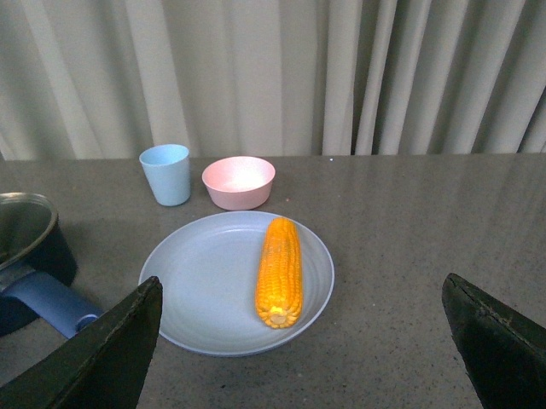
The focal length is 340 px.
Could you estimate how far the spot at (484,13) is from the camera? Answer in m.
Somewhere near 0.581 m.
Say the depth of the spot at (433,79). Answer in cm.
I'd estimate 62.6 cm.
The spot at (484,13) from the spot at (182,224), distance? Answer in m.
Straight line: 0.624 m.
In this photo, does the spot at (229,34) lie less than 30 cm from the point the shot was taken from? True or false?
False.
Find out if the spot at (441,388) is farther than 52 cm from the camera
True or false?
False.
